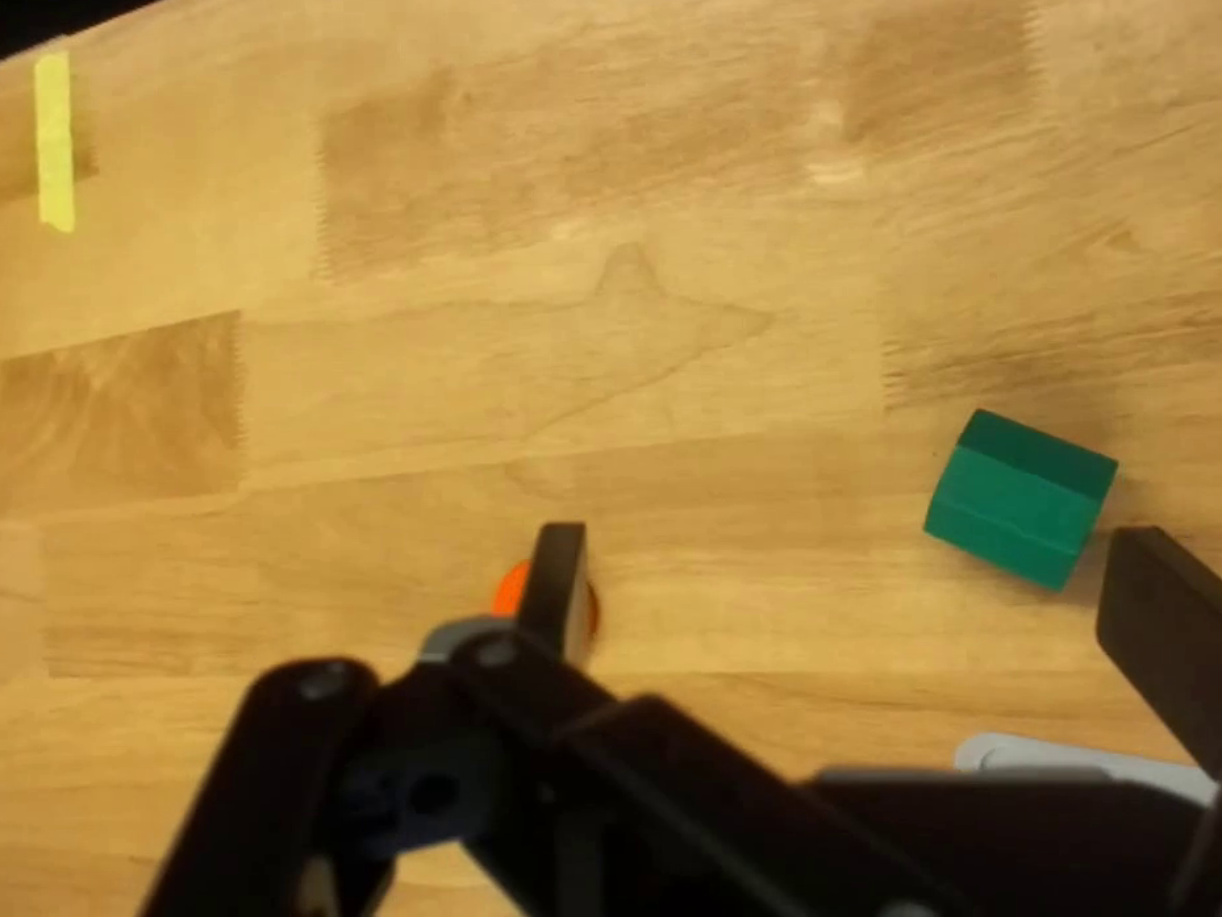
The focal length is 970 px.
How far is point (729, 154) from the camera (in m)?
0.32
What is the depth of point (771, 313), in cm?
31.3
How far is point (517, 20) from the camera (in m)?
0.36
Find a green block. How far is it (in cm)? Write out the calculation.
Position in the image: (1020, 499)
Edge pixels: (945, 468), (1094, 531)
Apparent size = sqrt((1094 - 945)^2 + (531 - 468)^2) = 162 px
Actual size: about 3.9 cm
Distance = focal length * actual size / apparent size = 970 * 3.9 / 162 = 23.4 cm
